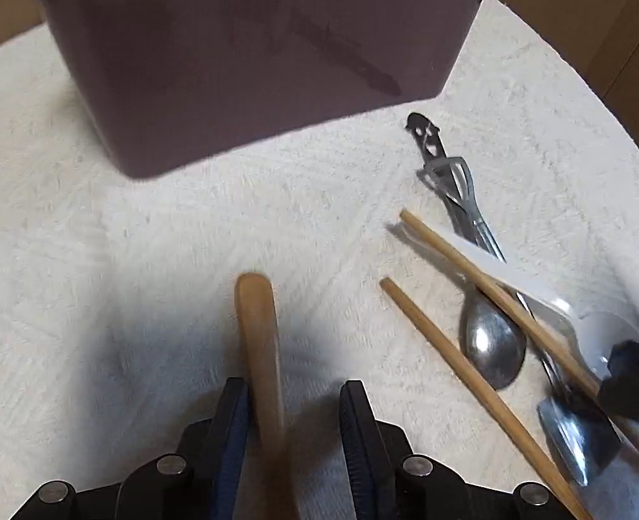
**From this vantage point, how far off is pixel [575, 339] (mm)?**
The depth is 145 mm.

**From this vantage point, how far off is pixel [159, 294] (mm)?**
The depth is 134 mm.

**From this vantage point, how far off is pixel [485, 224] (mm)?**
The depth is 162 mm.

